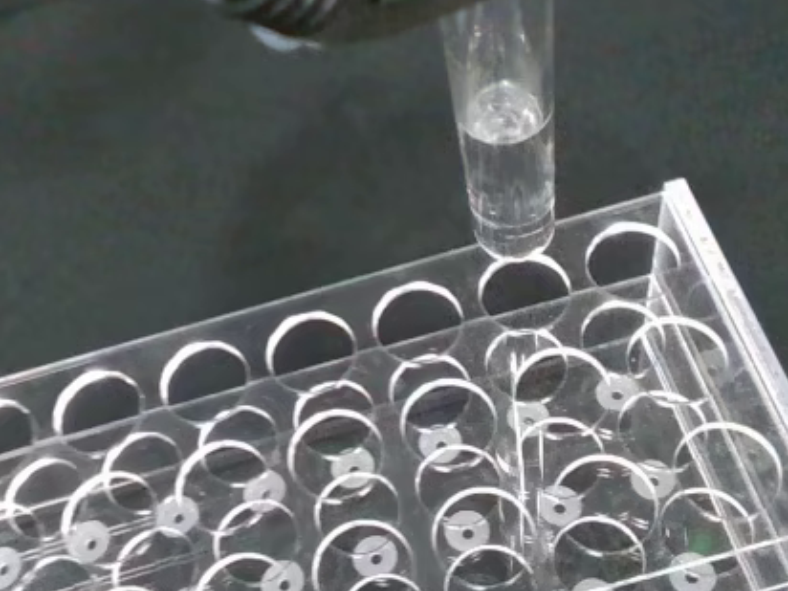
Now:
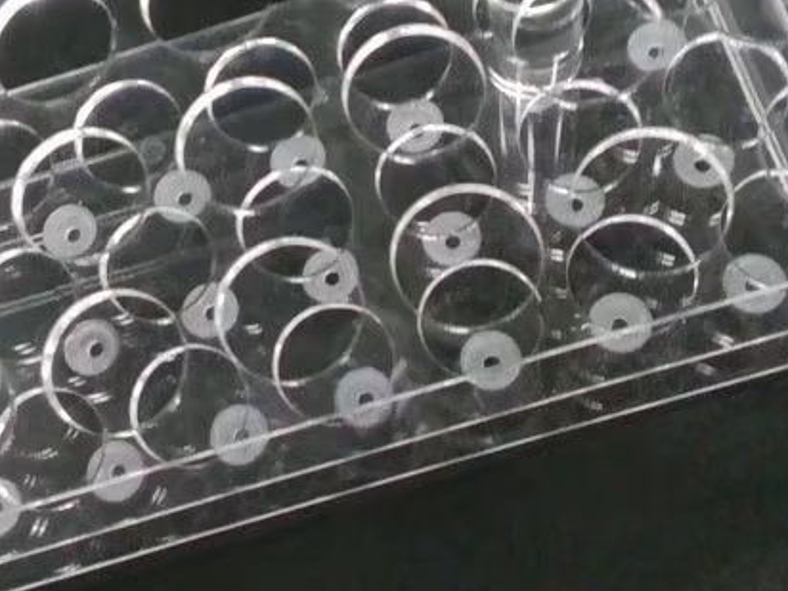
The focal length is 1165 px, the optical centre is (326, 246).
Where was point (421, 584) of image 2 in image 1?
out of view
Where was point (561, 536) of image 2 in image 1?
out of view
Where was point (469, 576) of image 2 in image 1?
out of view
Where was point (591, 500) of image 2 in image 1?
out of view
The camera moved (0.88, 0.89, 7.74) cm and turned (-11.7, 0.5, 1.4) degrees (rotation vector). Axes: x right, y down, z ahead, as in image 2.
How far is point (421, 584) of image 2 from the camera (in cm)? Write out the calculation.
In image 1: out of view, so can't triangulate
Depth ≈ 20.1 cm
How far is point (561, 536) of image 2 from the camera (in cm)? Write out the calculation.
In image 1: out of view, so can't triangulate
Depth ≈ 19.9 cm
